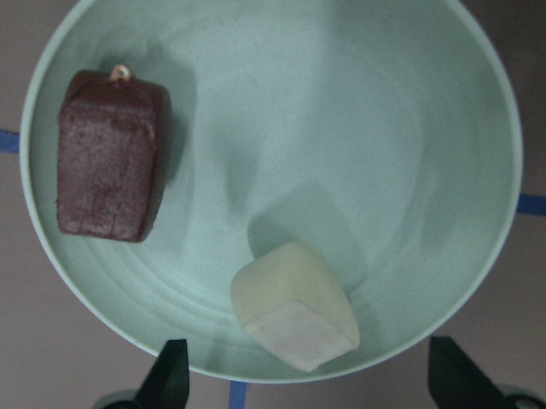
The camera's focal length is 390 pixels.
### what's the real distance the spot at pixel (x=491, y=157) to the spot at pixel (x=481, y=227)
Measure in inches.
approx 1.3 in

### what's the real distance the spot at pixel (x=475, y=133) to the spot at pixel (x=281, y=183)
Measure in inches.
approx 3.2 in

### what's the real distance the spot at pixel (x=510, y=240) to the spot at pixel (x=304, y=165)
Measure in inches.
approx 4.4 in

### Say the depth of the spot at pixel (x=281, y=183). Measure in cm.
Approximately 18.0 cm.

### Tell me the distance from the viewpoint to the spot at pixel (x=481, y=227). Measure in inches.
6.7 in from the camera.

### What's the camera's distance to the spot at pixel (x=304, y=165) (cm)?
It's about 17.6 cm away.

